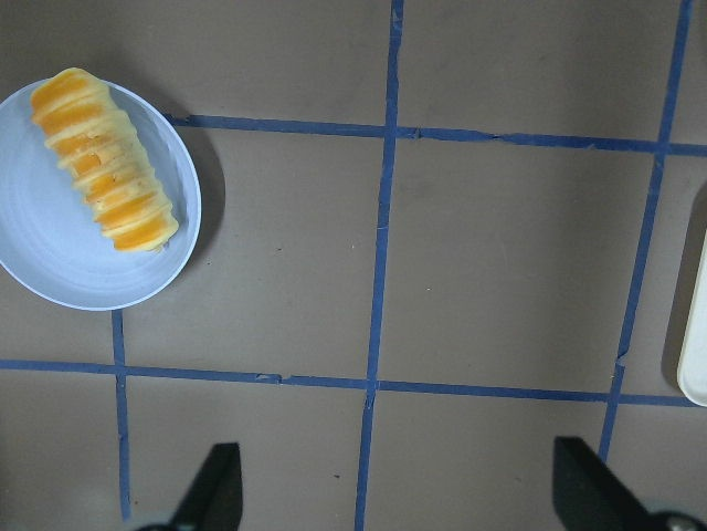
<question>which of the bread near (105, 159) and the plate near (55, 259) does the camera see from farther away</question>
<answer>I'd go with the plate.</answer>
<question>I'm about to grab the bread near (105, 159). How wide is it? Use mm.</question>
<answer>Close to 62 mm.</answer>
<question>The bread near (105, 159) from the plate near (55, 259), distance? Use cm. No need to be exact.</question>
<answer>Approximately 13 cm.</answer>
